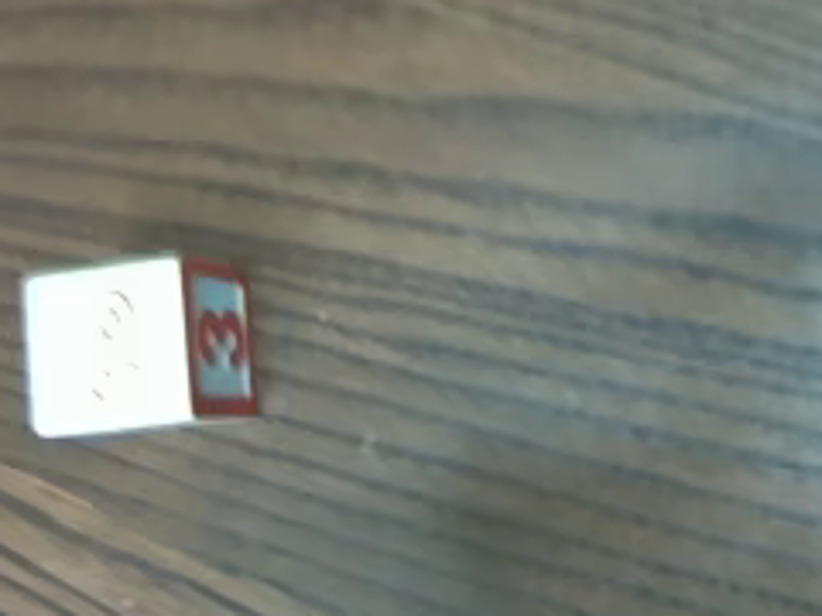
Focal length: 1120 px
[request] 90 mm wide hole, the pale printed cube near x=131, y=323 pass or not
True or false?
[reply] true
